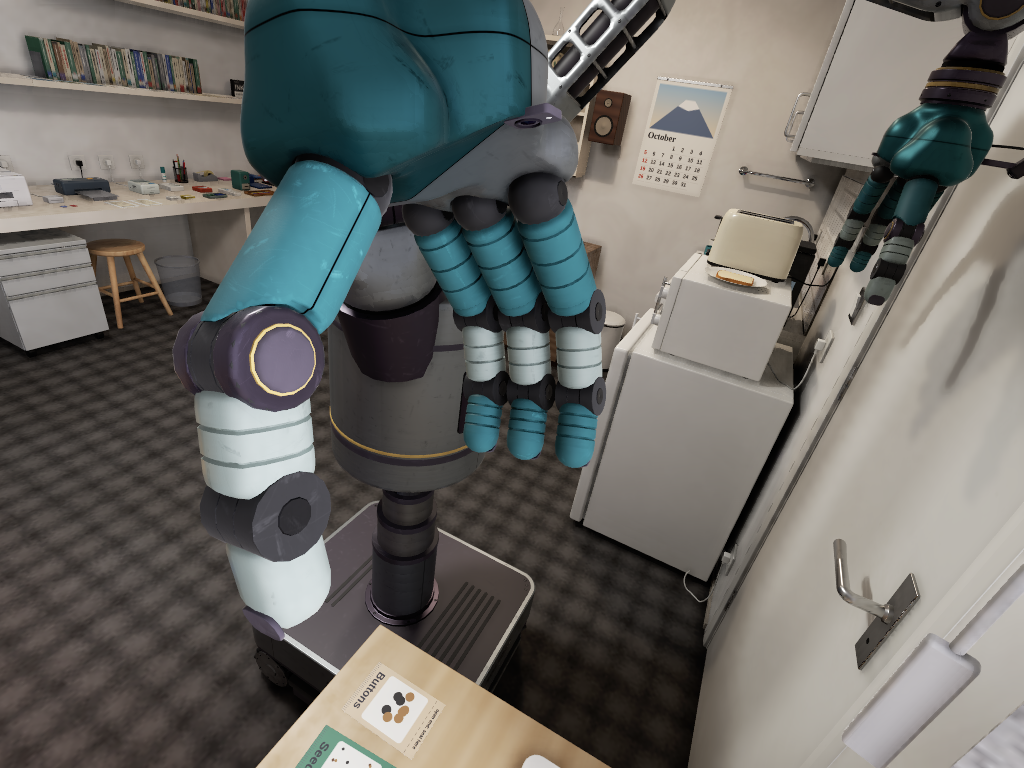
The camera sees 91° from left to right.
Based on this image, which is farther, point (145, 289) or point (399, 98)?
point (145, 289)

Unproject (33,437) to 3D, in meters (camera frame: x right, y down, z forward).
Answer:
(-2.042, 0.228, 2.137)

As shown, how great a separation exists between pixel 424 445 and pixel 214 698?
1064mm

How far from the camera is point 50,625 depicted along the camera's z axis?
57.98 inches

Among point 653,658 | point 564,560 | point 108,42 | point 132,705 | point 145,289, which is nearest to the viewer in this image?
point 132,705

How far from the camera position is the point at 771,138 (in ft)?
9.047

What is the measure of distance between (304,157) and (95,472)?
2.470 m

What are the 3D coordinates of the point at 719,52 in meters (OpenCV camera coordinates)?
(1.127, -1.800, 2.718)

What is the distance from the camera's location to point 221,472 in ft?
0.534

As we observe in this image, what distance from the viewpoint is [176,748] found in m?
1.257

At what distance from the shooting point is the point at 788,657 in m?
0.944

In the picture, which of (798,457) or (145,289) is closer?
(798,457)

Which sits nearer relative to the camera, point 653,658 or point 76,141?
point 653,658

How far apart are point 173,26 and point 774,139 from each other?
12.486 ft

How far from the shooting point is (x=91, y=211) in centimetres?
263.5

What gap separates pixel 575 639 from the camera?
5.503ft

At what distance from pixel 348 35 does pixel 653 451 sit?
1783 millimetres

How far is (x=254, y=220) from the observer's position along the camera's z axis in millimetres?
4237

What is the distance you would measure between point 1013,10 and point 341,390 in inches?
42.99

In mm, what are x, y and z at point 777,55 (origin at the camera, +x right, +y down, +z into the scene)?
(1386, -1715, 2614)

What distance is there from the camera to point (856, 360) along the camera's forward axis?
3.908ft

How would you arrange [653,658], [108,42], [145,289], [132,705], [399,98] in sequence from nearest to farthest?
[399,98]
[132,705]
[653,658]
[108,42]
[145,289]

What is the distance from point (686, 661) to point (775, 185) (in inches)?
99.36
